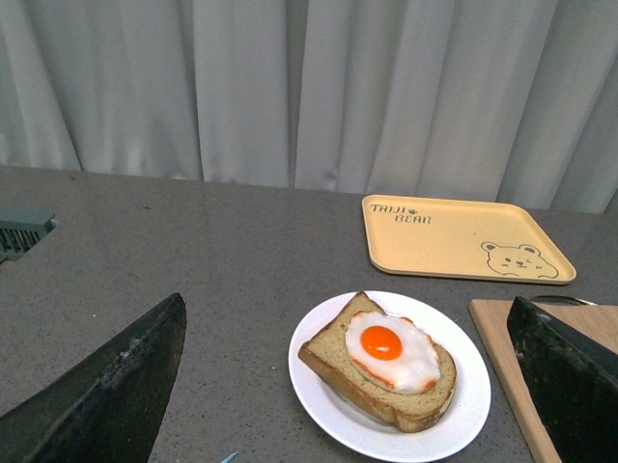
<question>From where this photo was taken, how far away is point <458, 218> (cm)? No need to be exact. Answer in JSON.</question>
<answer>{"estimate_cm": 70}</answer>
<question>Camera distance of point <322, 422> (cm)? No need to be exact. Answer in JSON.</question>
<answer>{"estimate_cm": 33}</answer>
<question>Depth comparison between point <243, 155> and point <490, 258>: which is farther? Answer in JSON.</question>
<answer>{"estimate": "point <243, 155>"}</answer>
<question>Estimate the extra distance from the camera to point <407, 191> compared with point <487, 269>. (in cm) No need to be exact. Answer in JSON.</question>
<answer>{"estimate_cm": 16}</answer>
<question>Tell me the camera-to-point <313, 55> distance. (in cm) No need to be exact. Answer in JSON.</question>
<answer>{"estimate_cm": 61}</answer>
